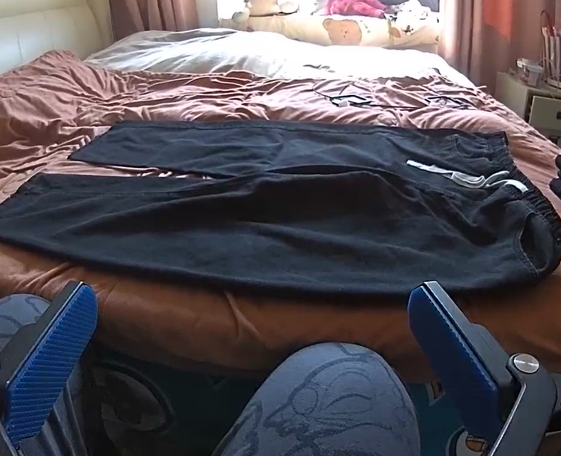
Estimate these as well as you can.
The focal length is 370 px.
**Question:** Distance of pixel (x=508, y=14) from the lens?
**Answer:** 1.42 metres

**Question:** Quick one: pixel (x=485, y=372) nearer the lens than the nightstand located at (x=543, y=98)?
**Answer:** yes

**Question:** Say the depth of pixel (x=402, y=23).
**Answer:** 1.64 metres

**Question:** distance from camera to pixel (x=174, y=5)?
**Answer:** 1.61 metres

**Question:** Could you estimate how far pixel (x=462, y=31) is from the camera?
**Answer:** 1.50 metres

